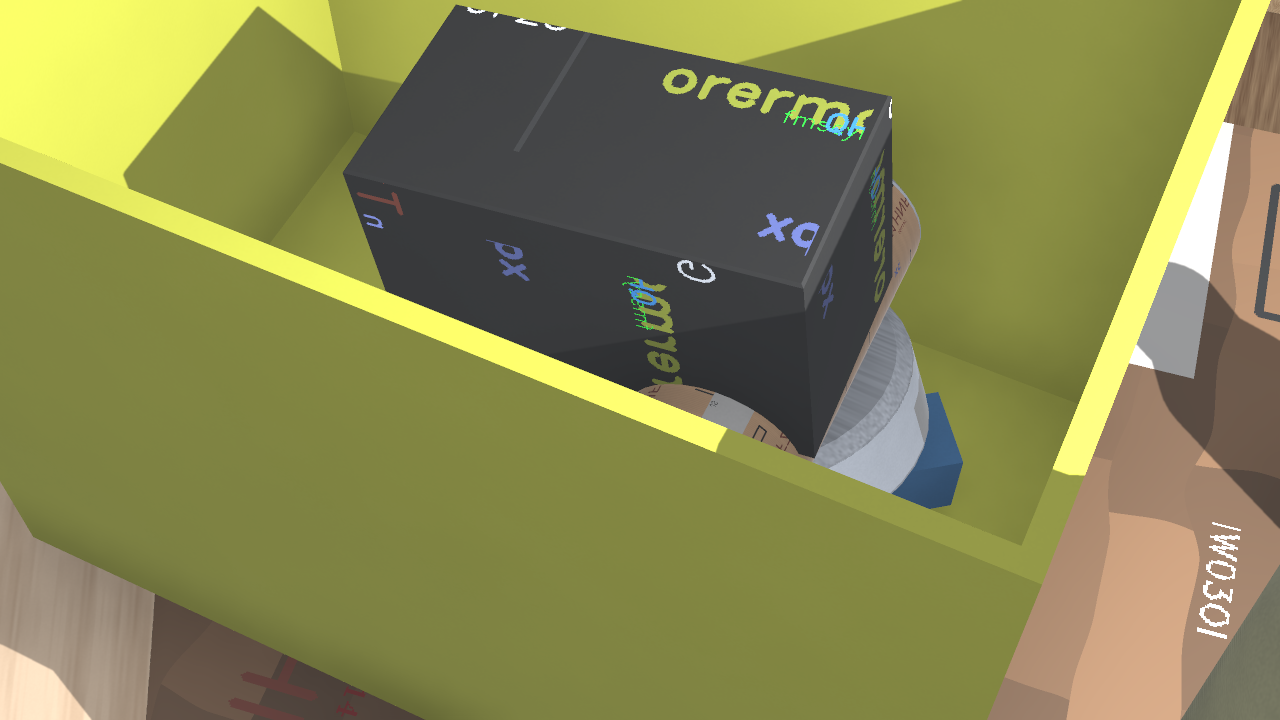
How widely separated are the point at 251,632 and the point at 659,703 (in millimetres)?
164

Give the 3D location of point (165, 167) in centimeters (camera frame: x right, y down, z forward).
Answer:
(-14.9, -6.1, 55.5)

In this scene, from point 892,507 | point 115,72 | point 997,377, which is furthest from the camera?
point 997,377

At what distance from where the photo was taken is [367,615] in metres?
0.490

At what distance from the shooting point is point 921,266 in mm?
579

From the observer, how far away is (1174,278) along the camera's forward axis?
0.633 meters

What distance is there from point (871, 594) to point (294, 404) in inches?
5.53

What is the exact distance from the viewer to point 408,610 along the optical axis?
0.472 m

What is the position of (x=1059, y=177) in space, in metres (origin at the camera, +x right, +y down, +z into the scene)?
(0.124, -0.054, 0.519)

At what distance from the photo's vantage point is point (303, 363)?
38.5 centimetres

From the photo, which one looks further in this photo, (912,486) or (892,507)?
(912,486)

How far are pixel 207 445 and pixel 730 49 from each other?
203 mm

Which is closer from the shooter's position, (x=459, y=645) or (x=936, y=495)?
(x=459, y=645)

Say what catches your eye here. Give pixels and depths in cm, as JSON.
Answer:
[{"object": "box", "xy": [637, 211], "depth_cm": 43.5}]

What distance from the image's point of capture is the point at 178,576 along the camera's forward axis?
538 mm

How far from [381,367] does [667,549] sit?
0.235ft

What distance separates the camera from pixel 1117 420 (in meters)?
0.599

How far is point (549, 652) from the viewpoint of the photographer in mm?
450
